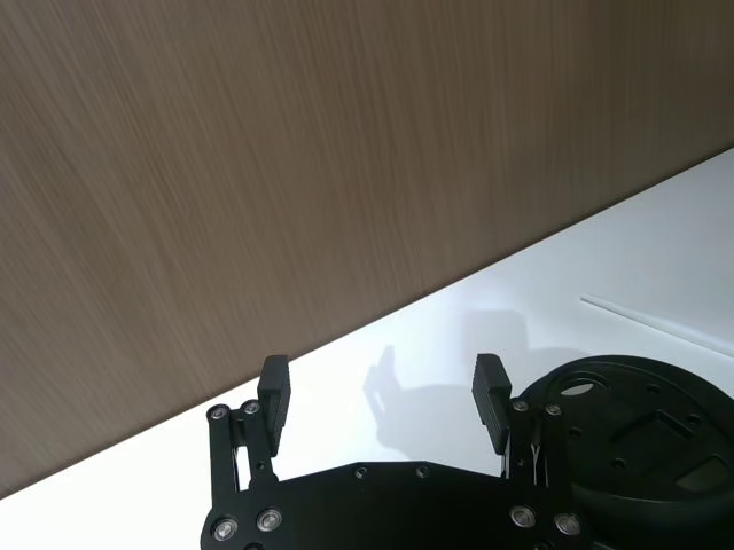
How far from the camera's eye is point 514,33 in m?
0.396

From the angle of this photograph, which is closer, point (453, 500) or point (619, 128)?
point (453, 500)

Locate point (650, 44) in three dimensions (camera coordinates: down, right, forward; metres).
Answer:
(-0.245, 0.299, 0.469)

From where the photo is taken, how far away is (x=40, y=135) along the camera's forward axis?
28.1 centimetres

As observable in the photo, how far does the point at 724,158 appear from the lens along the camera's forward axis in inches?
22.74

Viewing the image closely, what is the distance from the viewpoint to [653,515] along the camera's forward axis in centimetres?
13.2

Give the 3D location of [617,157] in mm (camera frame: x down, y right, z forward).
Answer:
(-137, 288, 512)

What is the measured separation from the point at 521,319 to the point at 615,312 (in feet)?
0.249

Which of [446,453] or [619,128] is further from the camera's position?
[619,128]

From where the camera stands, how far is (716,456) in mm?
141

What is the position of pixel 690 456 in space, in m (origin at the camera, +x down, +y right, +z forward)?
(0.058, 0.104, 0.143)

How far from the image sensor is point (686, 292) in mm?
376

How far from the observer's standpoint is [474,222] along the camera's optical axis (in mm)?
460

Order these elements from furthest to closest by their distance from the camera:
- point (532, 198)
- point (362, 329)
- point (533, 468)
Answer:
point (532, 198) → point (362, 329) → point (533, 468)

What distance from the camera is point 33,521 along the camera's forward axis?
0.325 metres

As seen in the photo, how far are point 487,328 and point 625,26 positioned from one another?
1.104 feet

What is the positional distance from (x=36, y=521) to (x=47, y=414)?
7.5 cm

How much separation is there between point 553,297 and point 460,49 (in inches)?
9.14

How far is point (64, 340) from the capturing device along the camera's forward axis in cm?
33.2

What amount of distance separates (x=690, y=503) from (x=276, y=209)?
1.024 feet

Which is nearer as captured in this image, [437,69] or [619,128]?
[437,69]

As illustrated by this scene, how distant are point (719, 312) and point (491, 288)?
0.595 feet

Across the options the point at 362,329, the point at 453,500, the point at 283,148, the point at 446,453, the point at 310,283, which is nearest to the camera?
the point at 453,500
